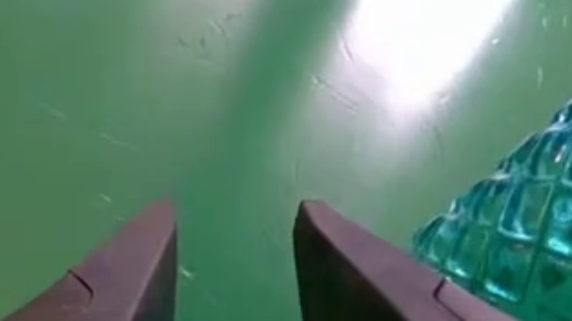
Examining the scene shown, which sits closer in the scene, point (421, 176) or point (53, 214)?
point (53, 214)

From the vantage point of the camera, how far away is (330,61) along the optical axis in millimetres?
250

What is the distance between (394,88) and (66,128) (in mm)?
140

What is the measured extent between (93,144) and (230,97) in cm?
5.7

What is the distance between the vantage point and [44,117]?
0.171m

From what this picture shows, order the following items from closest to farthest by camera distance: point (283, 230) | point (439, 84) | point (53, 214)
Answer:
point (53, 214), point (283, 230), point (439, 84)

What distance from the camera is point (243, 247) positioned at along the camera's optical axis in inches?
6.93

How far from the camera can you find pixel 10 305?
0.445 feet

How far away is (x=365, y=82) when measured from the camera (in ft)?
0.818

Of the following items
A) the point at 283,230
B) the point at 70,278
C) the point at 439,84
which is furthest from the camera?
the point at 439,84

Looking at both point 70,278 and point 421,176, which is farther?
point 421,176

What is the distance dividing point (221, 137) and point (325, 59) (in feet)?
0.233

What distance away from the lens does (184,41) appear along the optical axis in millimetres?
220

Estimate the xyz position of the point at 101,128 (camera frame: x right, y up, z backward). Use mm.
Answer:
(-58, 10, -179)

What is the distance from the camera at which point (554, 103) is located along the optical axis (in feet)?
0.983

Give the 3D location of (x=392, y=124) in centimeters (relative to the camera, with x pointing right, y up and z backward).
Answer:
(4.0, 1.4, -24.0)

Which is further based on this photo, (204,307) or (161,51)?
(161,51)

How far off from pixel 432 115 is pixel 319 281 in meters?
0.176

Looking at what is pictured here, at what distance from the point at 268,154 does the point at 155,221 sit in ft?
0.377

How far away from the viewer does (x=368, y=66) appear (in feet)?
0.846

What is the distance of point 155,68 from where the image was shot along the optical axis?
8.04 inches

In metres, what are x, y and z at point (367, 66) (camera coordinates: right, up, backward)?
(0.033, 0.040, -0.257)

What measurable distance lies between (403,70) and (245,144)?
0.322 feet
